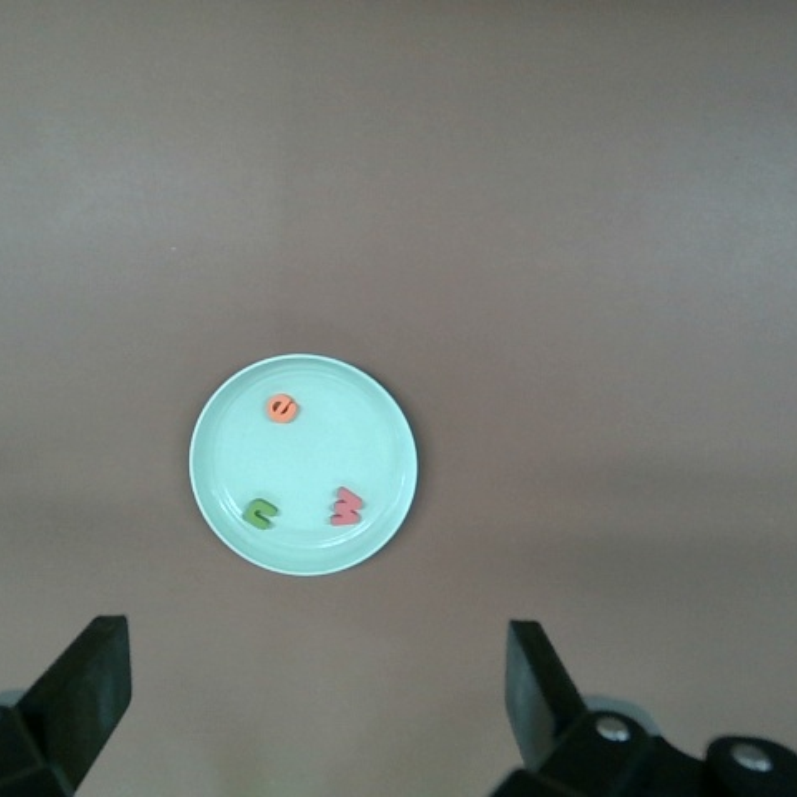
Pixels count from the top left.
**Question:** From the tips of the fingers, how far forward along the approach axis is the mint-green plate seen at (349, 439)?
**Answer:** It's 40.9cm.

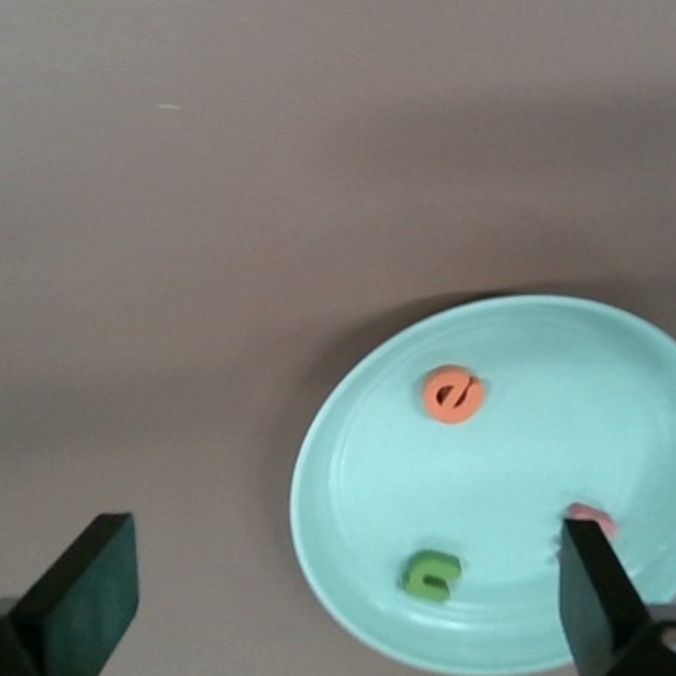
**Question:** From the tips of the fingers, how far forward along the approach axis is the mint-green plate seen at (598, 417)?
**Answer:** It's 16.7cm.

